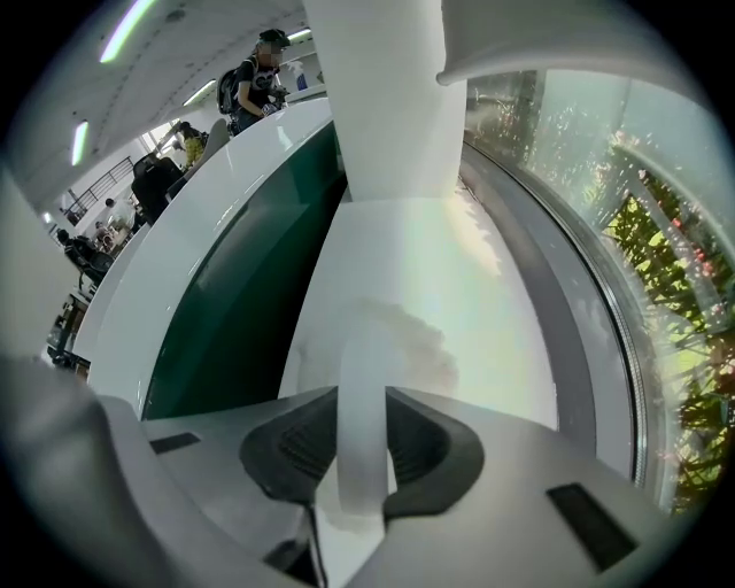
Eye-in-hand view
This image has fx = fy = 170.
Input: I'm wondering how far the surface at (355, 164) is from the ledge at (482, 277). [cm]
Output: Somewhere around 25.6 cm.
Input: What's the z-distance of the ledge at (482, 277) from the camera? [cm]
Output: Close to 18.6 cm.
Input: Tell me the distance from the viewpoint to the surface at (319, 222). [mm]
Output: It's 335 mm away.
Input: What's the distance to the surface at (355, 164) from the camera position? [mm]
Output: I'd estimate 244 mm.
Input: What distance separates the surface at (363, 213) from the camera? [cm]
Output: Maybe 27.6 cm.
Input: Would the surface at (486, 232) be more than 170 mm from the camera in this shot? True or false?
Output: true
